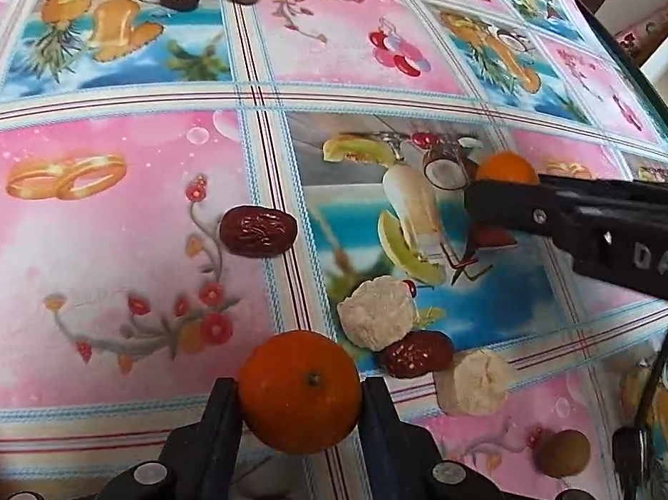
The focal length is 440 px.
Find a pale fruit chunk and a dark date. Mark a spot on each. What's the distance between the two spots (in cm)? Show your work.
Pale fruit chunk: at (377, 315), depth: about 14.9 cm
Dark date: at (254, 231), depth: about 15.4 cm
Offset in the image plane: about 5.1 cm
Depth offset = 15.4 - 14.9 = 0.5 cm
Distance = sqrt(offset in the image plane^2 + depth offset^2) = sqrt(5.1^2 + 0.5^2) = 5.1 cm
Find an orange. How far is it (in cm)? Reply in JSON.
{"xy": [298, 386], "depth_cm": 10.3}
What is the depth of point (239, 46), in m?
0.218
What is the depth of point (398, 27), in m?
0.266
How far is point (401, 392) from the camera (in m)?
0.158
